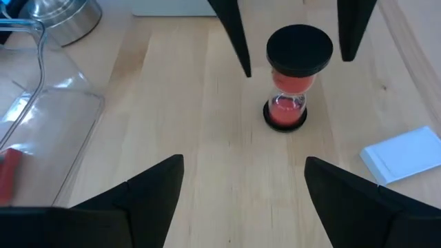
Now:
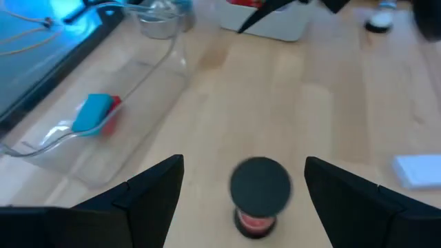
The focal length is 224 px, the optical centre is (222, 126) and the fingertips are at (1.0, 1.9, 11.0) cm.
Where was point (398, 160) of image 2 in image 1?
[368, 151]
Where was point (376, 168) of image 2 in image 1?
[342, 162]
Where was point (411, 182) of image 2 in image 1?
[385, 177]
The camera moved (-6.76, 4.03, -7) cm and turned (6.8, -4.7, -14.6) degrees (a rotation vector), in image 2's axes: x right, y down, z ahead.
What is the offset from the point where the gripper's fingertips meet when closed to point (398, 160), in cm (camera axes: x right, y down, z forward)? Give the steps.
In image 1: (368, 151)
Lens distortion: small
Corrected for the turn = (368, 151) rotated by (-6.8, 4.7, 14.6) degrees = (385, 223)
Shift in y = 223 - 160 = 63 px
Pixels from centre = 223 - 126 = 97 px
Depth = (focal length × move down - pixels from centre × move ahead) / shift = (224 × 4.03 - 97 × (-7)) / 63 = (902.72 - (-679)) / 63 = 1581.72 / 63 = 25.1 cm
Right of the camera ≈ 20.0 cm
Down from the camera ≈ 3.9 cm
From the fingertips = (right, down, depth) - fingertips = (20.0, 3.9, 25.1) - (1.0, 1.9, 11.0) = (19.0, 2.0, 14.1) cm
If I closed now, would that point be between the fingertips? no
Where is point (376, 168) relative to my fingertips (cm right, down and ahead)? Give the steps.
In image 1: (342, 162)
Lens distortion: small
Corrected for the turn = (342, 162) rotated by (-6.8, 4.7, 14.6) degrees = (354, 227)
Shift in y = 227 - 168 = 59 px
Pixels from centre = 227 - 126 = 101 px
Depth = (focal length × move down - pixels from centre × move ahead) / shift = (224 × 4.03 - 101 × (-7)) / 59 = (902.72 - (-707)) / 59 = 1609.72 / 59 = 27.3 cm
Right of the camera ≈ 19.0 cm
Down from the camera ≈ 5.2 cm
From the fingertips = (right, down, depth) - fingertips = (19.0, 5.2, 27.3) - (1.0, 1.9, 11.0) = (18.0, 3.3, 16.3) cm
If I closed now, would that point be between the fingertips? no
